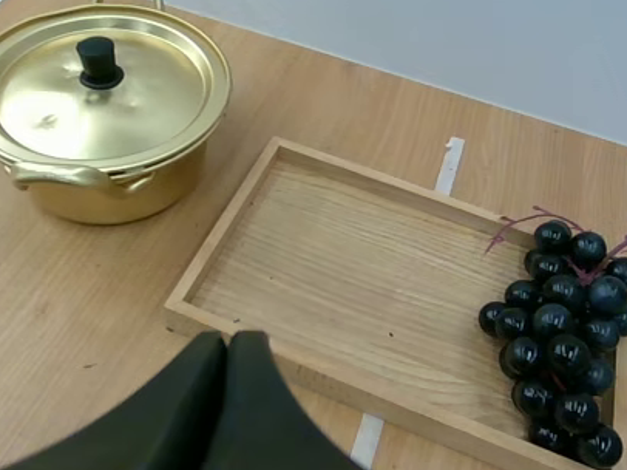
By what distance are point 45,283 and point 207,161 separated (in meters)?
0.146

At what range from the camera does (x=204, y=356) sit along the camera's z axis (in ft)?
0.336

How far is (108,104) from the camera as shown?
0.367 metres

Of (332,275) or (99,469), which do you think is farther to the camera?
(332,275)

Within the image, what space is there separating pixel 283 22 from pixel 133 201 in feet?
0.833

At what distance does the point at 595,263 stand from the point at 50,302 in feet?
1.086

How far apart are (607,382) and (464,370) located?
0.254 ft

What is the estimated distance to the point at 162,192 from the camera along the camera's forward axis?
389 mm

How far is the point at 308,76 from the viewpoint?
52.6 centimetres

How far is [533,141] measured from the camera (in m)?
0.504

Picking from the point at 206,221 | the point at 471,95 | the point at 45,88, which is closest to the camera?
the point at 45,88

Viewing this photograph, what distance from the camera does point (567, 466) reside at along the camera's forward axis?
31.5 cm

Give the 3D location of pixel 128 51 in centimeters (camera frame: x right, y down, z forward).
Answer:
(-12.7, -12.6, 40.2)

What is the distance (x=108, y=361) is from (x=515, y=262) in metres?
0.269

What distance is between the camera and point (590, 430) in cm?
30.3

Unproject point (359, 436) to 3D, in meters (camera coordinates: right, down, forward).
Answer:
(0.025, 0.110, 0.336)

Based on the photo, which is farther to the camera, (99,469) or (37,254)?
(37,254)

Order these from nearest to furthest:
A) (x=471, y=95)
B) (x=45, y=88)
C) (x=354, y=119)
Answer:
(x=45, y=88)
(x=354, y=119)
(x=471, y=95)

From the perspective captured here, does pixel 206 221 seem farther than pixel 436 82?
No

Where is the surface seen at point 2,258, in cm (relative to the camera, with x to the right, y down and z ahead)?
(-19.9, 1.5, 37.8)

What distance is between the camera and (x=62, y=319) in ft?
1.177

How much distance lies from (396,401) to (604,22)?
0.325m

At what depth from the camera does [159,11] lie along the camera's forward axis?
43.1cm
